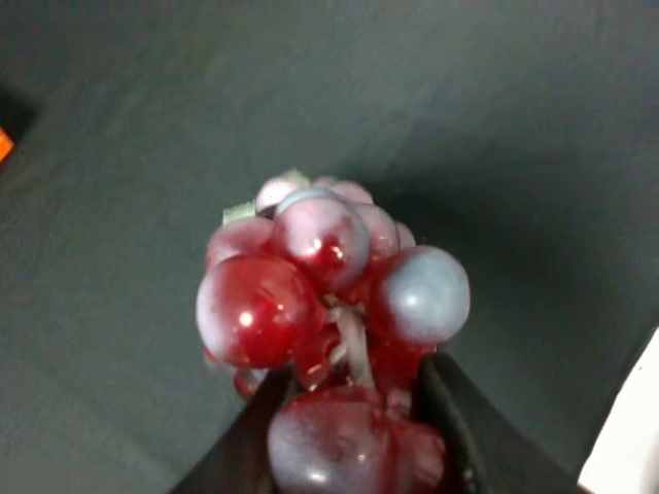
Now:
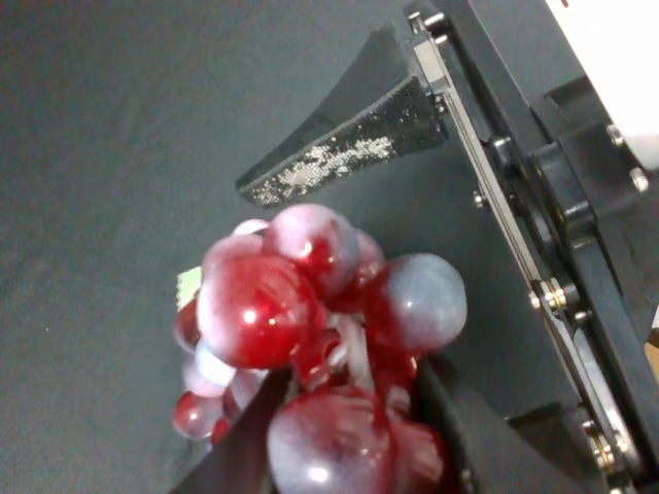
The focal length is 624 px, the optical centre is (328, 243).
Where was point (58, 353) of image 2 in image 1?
[149, 185]
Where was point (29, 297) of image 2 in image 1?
[121, 131]
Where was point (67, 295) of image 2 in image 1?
[156, 132]
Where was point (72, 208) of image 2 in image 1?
[158, 46]
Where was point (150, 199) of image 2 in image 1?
[233, 40]
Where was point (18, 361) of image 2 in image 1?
[113, 190]
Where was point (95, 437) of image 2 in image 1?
[185, 264]
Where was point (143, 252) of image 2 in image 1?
[227, 94]
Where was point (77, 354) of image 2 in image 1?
[167, 187]
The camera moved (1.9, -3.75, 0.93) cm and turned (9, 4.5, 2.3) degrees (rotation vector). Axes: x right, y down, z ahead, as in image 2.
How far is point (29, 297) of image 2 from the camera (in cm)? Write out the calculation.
In image 1: (121, 131)
Lens distortion: small
With the camera's turn undone = (121, 131) rotated by (-9, -4.5, -2.3) degrees = (66, 238)
Disparity in y = 238 - 297 = -59 px
Pixels from centre = 238 - 243 = -5 px
Depth = (focal length * move down - pixels from centre * move ahead) / disparity = (624 * (-3.75) - (-5) * 0.93) / (-59) = (-2340 - (-4.65)) / (-59) = -2335.35 / (-59) = 39.6 cm
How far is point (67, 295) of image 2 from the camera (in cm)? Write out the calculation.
In image 1: (156, 132)
Lens distortion: small
With the camera's turn undone = (156, 132) rotated by (-9, -4.5, -2.3) degrees = (102, 238)
Disparity in y = 238 - 295 = -57 px
Pixels from centre = 238 - 243 = -5 px
Depth = (focal length * move down - pixels from centre * move ahead) / disparity = (624 * (-3.75) - (-5) * 0.93) / (-57) = (-2340 - (-4.65)) / (-57) = -2335.35 / (-57) = 41.0 cm
